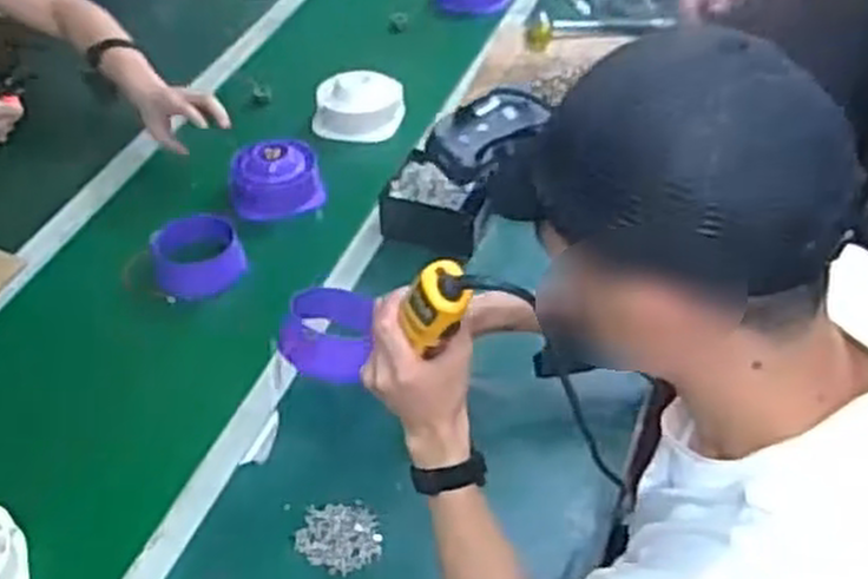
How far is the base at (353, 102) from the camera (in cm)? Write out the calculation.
Edges: (314, 109), (405, 109)
Actual span ≈ 14.8 cm
Span in the image = 405 − 314 = 91 px
Focal length ≈ 930 px
Depth = focal length × actual span / span in the image = 930 × 14.8 / 91 = 151.3 cm
